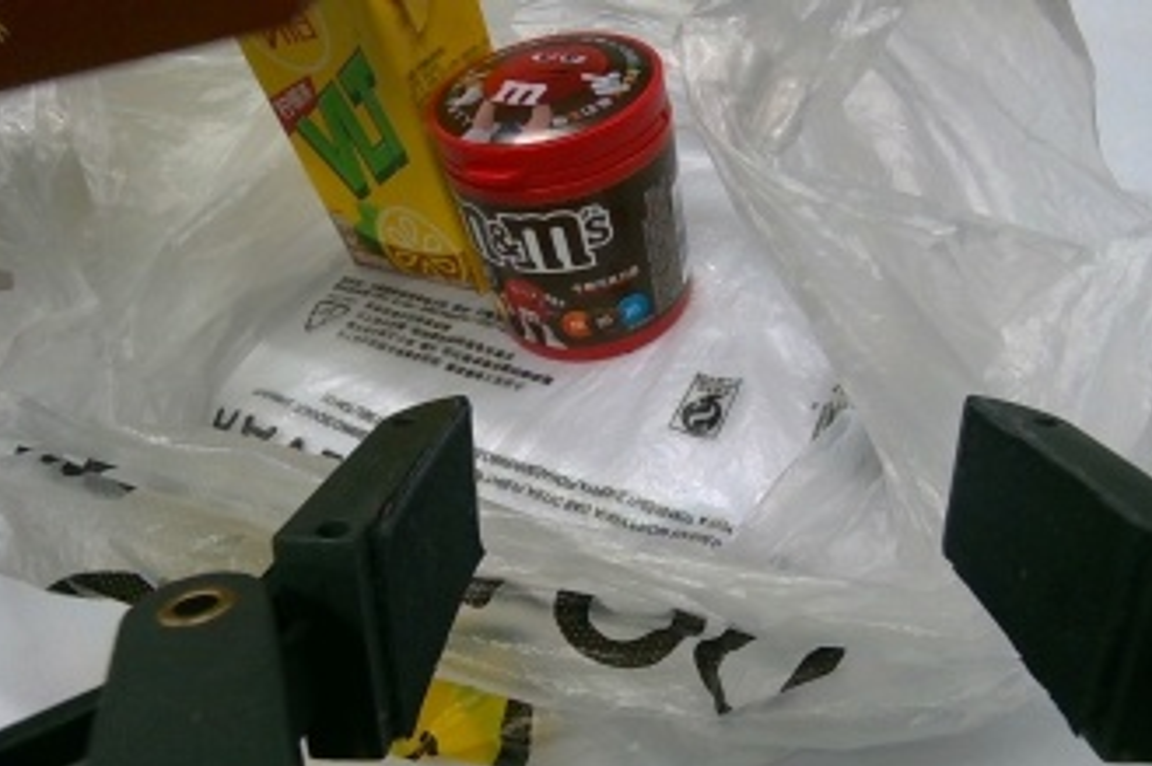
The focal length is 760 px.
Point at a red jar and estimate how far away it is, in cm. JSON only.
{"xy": [565, 194], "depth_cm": 19.2}
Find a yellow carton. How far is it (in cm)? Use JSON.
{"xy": [376, 120], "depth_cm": 22.5}
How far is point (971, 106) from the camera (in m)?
0.172
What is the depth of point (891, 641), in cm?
12.8
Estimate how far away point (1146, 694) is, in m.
0.071
